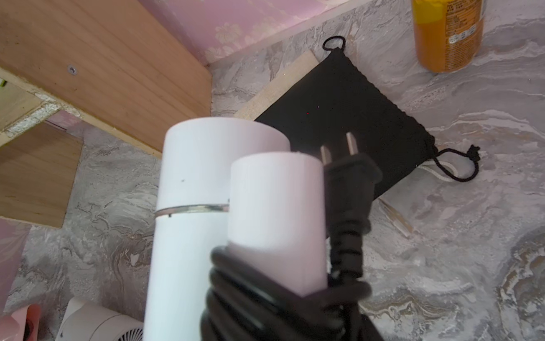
Depth to the spot at (x=433, y=143), please.
Options: 27.3 cm | 19.2 cm

27.3 cm

Which one is closer up, the spot at (x=80, y=103) or the spot at (x=121, y=39)?
Options: the spot at (x=80, y=103) | the spot at (x=121, y=39)

the spot at (x=80, y=103)

Estimate the extra distance from the camera to the spot at (x=21, y=261) compared with the spot at (x=39, y=314).
Options: 12.7 cm | 6.9 cm

12.7 cm

Answer this for the image: the spot at (x=539, y=32) closer to the camera than the spot at (x=119, y=160)?
Options: No | Yes

Yes

How far do you reckon the spot at (x=119, y=160) is from the spot at (x=39, y=314)?
Options: 57.4 cm | 116.0 cm | 28.4 cm | 234.2 cm

28.4 cm

